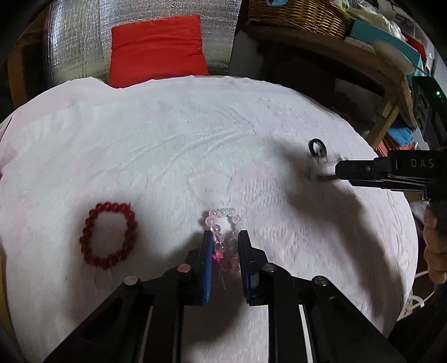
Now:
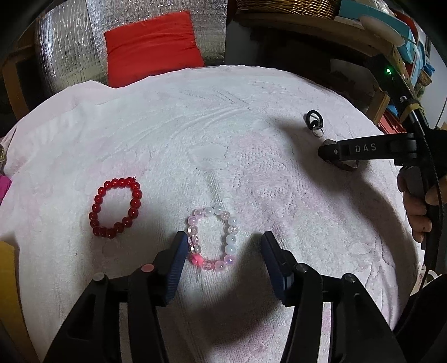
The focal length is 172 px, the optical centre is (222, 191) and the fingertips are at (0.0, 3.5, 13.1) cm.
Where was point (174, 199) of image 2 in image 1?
[172, 234]
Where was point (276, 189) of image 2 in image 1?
[279, 229]
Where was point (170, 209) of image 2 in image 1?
[169, 244]
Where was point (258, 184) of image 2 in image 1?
[260, 222]
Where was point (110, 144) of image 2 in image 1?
[104, 157]
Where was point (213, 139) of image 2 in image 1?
[216, 167]
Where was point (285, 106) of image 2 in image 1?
[291, 130]
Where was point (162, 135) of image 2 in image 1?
[161, 155]
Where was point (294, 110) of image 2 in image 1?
[299, 135]
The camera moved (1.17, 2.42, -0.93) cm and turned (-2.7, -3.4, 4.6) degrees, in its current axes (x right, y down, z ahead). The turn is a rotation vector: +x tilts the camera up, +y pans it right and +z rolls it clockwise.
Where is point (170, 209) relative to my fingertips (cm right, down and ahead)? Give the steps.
In image 1: (169, 244)
Lens distortion: too large to triangulate
Estimated depth ~ 13.5 cm
Right of the camera = (x - centre x) * depth / focal length = (170 - 222) * 13.5 / 172 = -4.1 cm
Down from the camera = (y - centre y) * depth / focal length = (209 - 191) * 13.5 / 172 = 1.4 cm
From the fingertips = (right, down, depth) - fingertips = (-4.1, 1.4, 13.5) - (0.0, 3.5, 13.1) = (-4.1, -2.1, 0.4) cm
Between the fingers? maybe
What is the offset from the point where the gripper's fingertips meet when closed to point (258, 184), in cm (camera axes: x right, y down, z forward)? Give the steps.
In image 1: (260, 222)
Lens distortion: small
With the camera's turn undone = (260, 222) rotated by (2.7, 3.4, -4.6) degrees = (273, 211)
Disparity in y = 211 - 184 = 27 px
Pixels from centre = 211 - 191 = 20 px
Depth = (focal length * move down - pixels from centre * move ahead) / disparity = (172 * 2.42 - 20 * (-0.93)) / 27 = (416.24 - (-18.6)) / 27 = 434.84 / 27 = 16.1 cm
Right of the camera = (x - centre x) * depth / focal length = (258 - 222) * 16.1 / 172 = 3.4 cm
Down from the camera = (y - centre y) * depth / focal length = (184 - 191) * 16.1 / 172 = -0.7 cm
From the fingertips = (right, down, depth) - fingertips = (3.4, -0.7, 16.1) - (0.0, 3.5, 13.1) = (3.4, -4.2, 3.0) cm
Between the fingers? no
